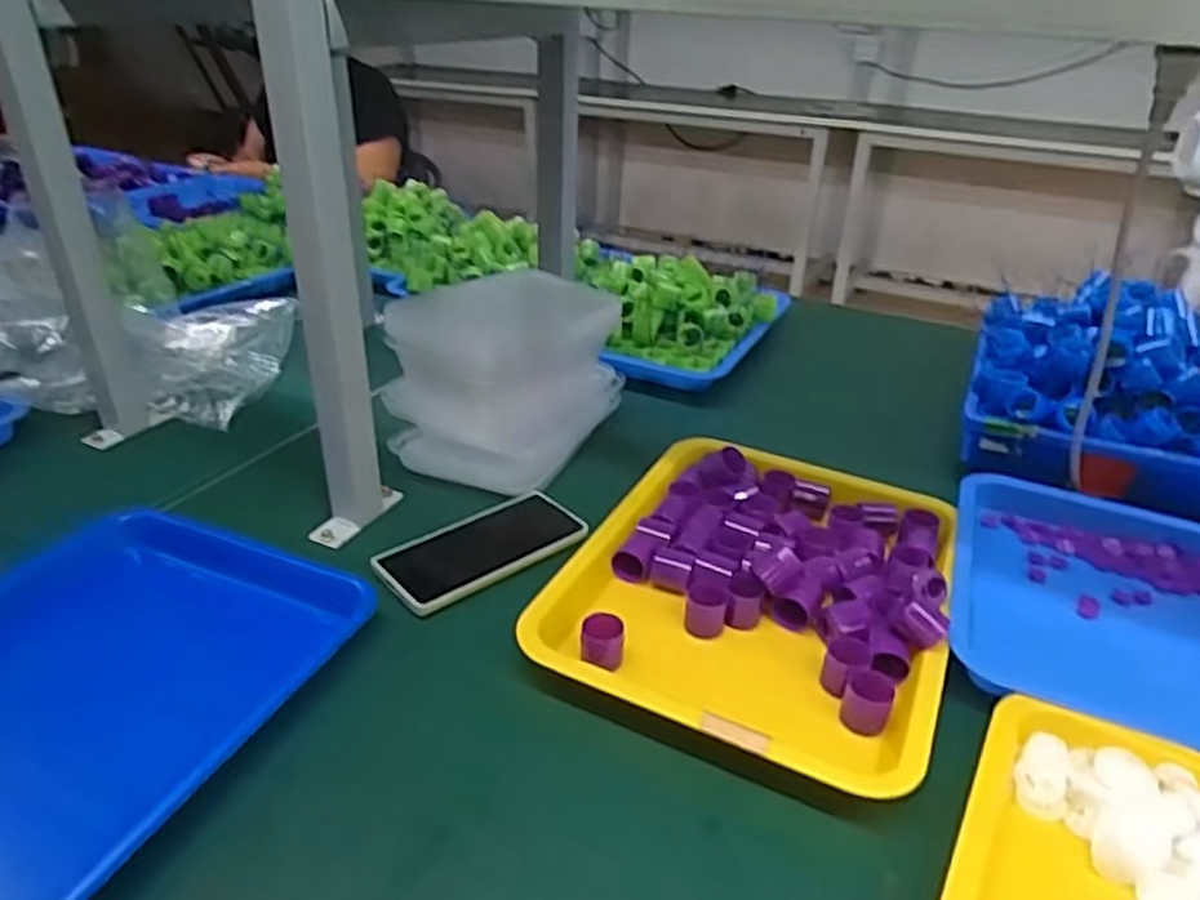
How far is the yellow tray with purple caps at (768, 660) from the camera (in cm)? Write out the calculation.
Edges: (524, 607), (927, 773)
Physical size across the line of sight ≈ 32.1 cm
Size in pixels = √((927 - 524)² + (773 - 607)²) = 436 px
Focal length ≈ 810 px
Depth = focal length · physical size / size in pixels = 810 · 32.1 / 436 = 59.6 cm
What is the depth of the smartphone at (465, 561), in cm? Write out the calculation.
Edges: (390, 590), (570, 512)
Physical size across the line of sight ≈ 15.5 cm
Size in pixels = √((570 - 390)² + (590 - 512)²) = 196 px
Depth = focal length · physical size / size in pixels = 810 · 15.5 / 196 = 64.1 cm
